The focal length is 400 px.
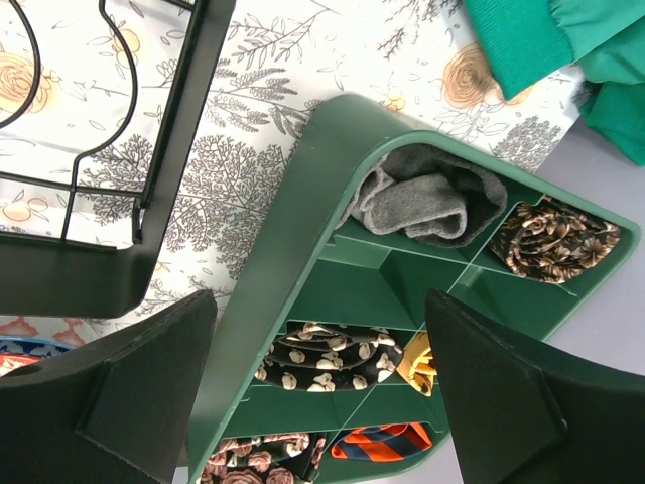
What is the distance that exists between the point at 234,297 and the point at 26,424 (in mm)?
215

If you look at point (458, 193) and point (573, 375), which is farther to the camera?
point (458, 193)

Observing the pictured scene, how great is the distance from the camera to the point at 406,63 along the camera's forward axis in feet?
0.735

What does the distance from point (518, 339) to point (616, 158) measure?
29.4 cm

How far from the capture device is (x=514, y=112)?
271mm

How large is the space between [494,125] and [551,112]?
0.049 meters

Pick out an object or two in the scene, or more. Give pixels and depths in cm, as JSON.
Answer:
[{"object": "green compartmented tray", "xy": [403, 292], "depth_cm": 28.8}]

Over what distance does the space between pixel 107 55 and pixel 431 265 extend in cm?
21.9

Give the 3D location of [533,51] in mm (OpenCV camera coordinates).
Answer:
(114, -105, 212)

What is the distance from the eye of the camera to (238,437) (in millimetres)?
278

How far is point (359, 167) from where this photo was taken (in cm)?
15.4

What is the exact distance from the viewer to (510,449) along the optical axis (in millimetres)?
80

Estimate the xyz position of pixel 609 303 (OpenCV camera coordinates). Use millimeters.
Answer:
(213, 42, 291)

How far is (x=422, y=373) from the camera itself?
0.974 ft

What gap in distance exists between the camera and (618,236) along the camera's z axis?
26.2 cm

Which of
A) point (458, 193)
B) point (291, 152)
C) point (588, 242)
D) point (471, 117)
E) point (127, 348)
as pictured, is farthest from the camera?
point (588, 242)

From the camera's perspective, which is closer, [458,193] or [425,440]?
[458,193]

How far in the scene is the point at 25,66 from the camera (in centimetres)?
16.9
